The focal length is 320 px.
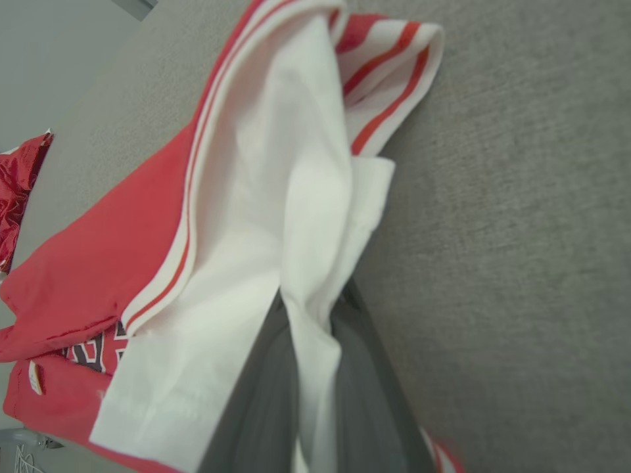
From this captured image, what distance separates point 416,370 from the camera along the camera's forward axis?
0.299 feet

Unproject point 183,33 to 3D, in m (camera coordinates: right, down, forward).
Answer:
(-0.086, -0.132, 0.206)

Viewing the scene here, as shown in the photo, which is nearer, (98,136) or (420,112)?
(420,112)

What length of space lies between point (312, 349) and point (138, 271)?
12.4 centimetres

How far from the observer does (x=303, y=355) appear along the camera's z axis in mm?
69

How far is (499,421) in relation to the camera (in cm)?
8.0

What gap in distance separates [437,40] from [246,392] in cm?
10.0

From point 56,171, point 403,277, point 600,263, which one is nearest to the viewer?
point 600,263

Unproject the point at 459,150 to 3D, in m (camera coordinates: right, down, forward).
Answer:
(0.039, -0.023, 0.090)

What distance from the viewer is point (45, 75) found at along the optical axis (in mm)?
785

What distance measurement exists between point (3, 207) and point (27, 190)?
1.55 inches

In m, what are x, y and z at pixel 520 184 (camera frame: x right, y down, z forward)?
(0.050, -0.013, 0.081)

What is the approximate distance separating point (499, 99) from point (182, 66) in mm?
181

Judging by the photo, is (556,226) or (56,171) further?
(56,171)

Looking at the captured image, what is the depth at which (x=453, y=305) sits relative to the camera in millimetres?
87

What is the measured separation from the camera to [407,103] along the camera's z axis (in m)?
0.10

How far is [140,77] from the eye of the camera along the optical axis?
238 millimetres

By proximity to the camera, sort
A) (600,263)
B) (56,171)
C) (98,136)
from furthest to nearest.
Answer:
(56,171) → (98,136) → (600,263)

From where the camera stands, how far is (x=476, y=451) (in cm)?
8.2

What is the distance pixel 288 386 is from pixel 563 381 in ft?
0.20

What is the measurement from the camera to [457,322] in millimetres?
86

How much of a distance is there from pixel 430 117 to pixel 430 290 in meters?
0.05

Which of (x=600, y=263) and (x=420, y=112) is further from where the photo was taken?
(x=420, y=112)
